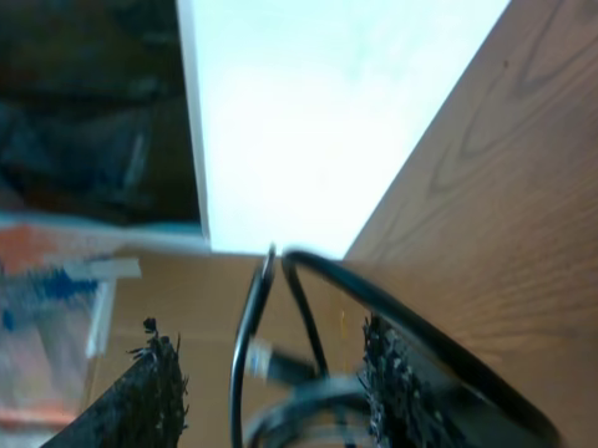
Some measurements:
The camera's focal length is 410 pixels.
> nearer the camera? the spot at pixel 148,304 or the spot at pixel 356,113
spot at pixel 356,113
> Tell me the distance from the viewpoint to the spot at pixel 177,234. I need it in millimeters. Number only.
1058
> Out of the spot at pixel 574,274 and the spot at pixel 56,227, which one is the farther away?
spot at pixel 56,227
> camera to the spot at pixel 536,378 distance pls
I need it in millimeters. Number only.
383
